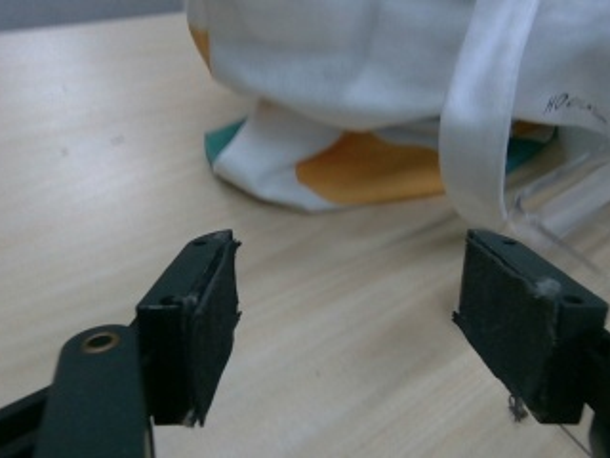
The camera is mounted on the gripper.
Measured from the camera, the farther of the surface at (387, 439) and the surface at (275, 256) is the surface at (275, 256).
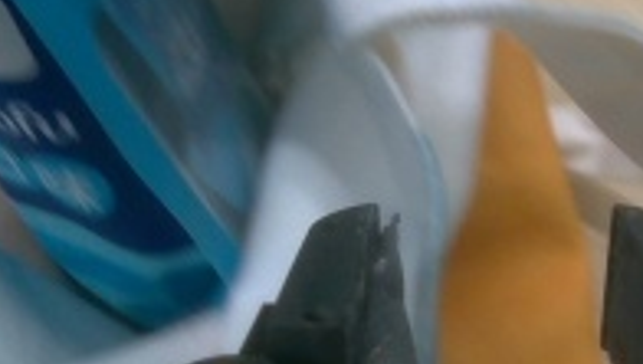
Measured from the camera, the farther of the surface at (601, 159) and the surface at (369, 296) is the surface at (601, 159).
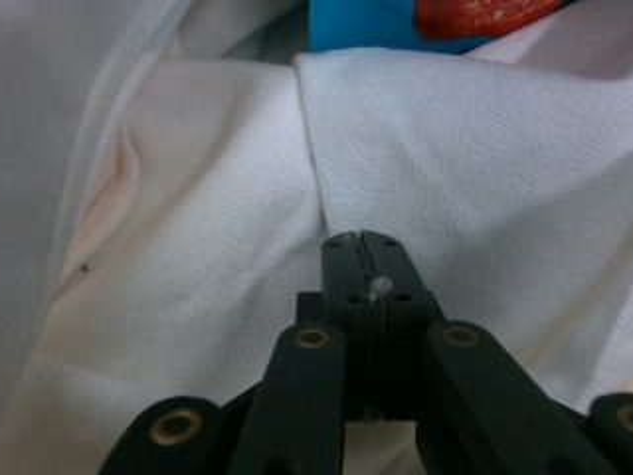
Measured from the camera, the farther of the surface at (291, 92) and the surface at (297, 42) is the surface at (297, 42).
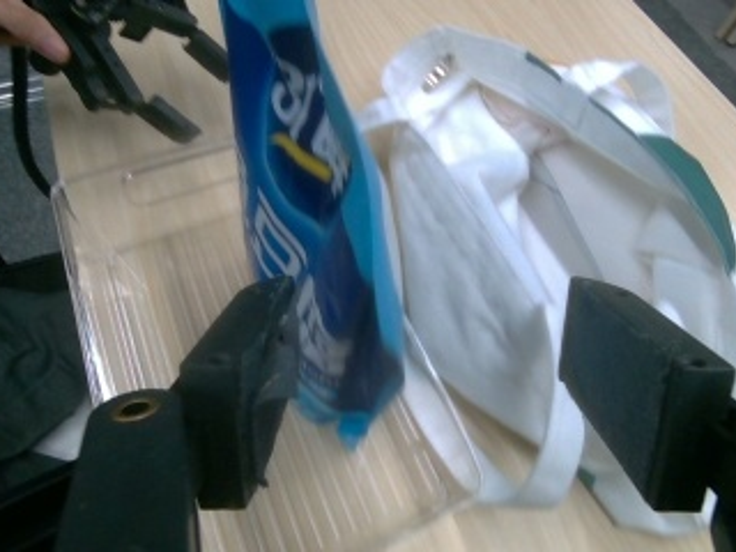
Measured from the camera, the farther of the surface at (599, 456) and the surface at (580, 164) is the surface at (580, 164).
